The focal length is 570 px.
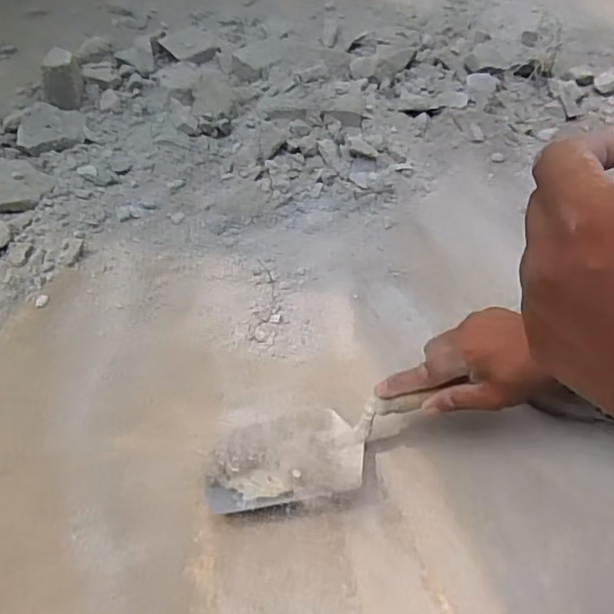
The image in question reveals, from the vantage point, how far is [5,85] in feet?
3.036

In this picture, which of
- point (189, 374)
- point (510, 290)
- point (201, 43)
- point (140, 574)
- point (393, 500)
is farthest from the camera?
point (201, 43)

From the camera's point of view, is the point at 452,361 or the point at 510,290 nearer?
the point at 452,361

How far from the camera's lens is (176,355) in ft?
1.967

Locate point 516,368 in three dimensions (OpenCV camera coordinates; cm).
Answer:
(17.0, 5.0, 46.3)

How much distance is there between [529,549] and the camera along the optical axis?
502mm

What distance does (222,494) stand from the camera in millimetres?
489

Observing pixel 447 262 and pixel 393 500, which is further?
pixel 447 262

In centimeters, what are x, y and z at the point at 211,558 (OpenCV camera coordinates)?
(-7.8, 20.5, 48.1)

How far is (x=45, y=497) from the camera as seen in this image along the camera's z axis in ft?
1.661

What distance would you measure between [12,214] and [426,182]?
21.71 inches

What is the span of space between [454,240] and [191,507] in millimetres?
464

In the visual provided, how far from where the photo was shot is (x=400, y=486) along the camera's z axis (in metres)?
0.530

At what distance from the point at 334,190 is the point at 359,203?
4.0cm

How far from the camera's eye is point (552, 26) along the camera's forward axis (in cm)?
104.9

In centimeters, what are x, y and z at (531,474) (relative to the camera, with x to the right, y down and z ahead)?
(21.1, 15.6, 54.2)

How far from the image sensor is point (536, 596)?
1.577 ft

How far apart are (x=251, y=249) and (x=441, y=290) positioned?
0.238m

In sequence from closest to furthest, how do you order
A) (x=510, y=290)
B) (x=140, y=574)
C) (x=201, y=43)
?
(x=140, y=574)
(x=510, y=290)
(x=201, y=43)

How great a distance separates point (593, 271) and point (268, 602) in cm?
38.7

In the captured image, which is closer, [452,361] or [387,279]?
[452,361]

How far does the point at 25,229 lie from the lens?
2.245 ft

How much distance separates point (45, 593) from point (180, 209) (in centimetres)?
45.1
